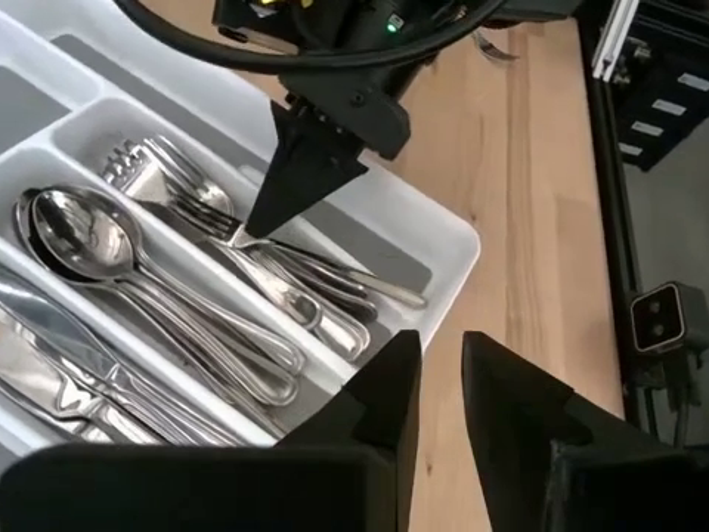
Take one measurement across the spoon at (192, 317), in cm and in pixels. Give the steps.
True span ≈ 18.5 cm
Edge pixels: (39, 195), (293, 398)
Span in pixels = √((293 - 39)² + (398 - 195)²) = 325 px
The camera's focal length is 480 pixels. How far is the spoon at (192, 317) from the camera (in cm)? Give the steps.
Depth = focal length × true span / span in pixels = 480 × 18.5 / 325 = 27.3 cm
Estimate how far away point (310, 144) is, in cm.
25.7
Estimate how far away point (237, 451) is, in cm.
3.5
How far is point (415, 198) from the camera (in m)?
0.332
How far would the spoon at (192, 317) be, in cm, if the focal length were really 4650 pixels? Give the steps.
Depth = focal length × true span / span in pixels = 4650 × 18.5 / 325 = 264.7 cm
